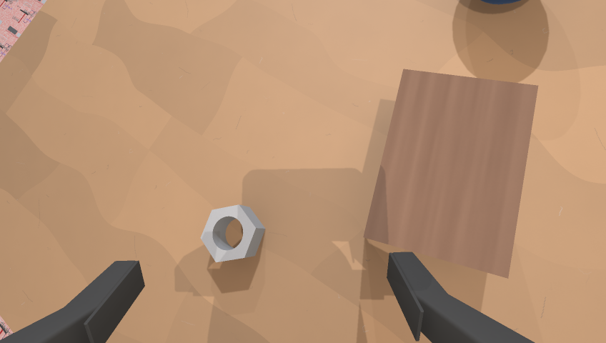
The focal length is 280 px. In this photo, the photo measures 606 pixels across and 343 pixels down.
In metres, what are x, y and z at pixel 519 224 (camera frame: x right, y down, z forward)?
(0.143, 0.035, 0.187)

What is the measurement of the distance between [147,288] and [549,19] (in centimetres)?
37.6

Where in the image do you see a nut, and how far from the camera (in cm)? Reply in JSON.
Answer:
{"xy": [219, 229], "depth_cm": 22.0}

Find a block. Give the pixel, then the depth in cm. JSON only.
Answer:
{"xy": [454, 169], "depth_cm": 13.9}

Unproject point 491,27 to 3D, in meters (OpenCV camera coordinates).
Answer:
(0.145, -0.111, 0.219)

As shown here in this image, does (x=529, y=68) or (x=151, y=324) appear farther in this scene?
(x=151, y=324)

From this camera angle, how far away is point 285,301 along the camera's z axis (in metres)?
0.209

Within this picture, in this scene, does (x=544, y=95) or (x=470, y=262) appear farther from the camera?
(x=544, y=95)

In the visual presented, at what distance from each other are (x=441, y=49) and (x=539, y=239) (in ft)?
0.498

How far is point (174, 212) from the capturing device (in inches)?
9.64

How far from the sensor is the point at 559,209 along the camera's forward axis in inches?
7.24

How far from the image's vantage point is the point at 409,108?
15.0 cm

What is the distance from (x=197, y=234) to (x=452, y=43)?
256 millimetres

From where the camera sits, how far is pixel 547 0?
0.214 meters

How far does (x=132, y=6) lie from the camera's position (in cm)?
31.0

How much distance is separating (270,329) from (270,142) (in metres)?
0.143

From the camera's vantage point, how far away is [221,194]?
0.783 feet

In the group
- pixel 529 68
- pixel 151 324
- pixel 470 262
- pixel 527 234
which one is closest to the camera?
pixel 470 262

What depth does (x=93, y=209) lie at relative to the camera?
264mm
